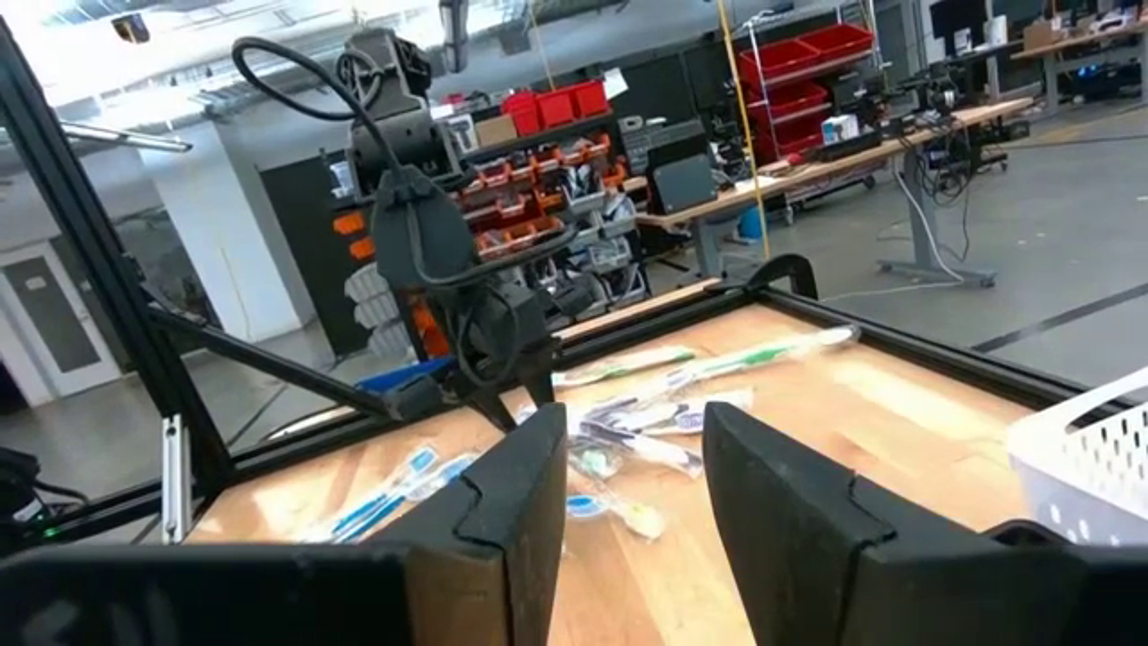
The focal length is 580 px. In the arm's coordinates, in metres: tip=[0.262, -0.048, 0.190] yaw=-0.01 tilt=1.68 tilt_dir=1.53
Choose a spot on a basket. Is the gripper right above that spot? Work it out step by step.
Basket: at (1102, 499)
Where the gripper would land: below the image
Offset right in the image: about 0.155 m
Offset up in the image: about 0.089 m
Image right, in the arm's axes = (cos(yaw), sin(yaw)) = (cos(-0.01), sin(-0.01)) = (1.000, -0.010)
Image up, in the arm's axes = (-sin(yaw), cos(yaw)) = (0.010, 1.000)
Move = offset right * image right + offset up * image up = 0.155 * (1.000, -0.010) + 0.089 * (0.010, 1.000) = (0.156, 0.087) m
Target = tip + move = (0.262, -0.048) + (0.156, 0.087) = (0.418, 0.039) m
Distance to move = sqrt(0.156^2 + 0.087^2) = 0.179 m
Lined up (within 0.02 m)? 0.179 >= 0.02, so no
